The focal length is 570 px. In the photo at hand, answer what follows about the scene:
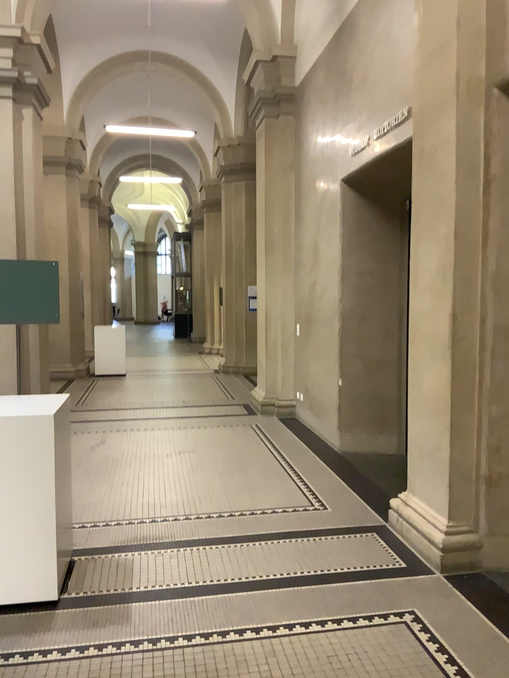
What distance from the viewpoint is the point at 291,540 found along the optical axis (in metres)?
3.67

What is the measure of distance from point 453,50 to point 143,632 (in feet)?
11.4

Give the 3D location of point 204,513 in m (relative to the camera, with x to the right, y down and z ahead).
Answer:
(-0.36, 1.32, 4.09)

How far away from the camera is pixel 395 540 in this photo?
11.9ft

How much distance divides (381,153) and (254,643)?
3.63m

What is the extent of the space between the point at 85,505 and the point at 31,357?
128cm

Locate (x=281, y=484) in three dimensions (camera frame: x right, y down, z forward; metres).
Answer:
(0.23, 1.27, 4.68)

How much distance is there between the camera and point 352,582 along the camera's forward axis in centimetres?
311

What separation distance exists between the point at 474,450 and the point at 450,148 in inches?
69.4

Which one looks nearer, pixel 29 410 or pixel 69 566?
pixel 29 410

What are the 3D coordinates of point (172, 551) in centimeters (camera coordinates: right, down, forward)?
(-50, 136, 352)

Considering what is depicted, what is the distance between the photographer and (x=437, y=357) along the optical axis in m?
3.46

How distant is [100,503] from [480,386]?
2839mm

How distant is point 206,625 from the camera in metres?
2.72

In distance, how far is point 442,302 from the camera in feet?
11.1

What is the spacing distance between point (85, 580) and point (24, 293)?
176cm

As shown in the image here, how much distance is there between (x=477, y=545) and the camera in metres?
3.29

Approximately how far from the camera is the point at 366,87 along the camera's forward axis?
4.68 metres

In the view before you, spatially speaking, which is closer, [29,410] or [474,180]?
[29,410]

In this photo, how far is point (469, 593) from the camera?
119 inches
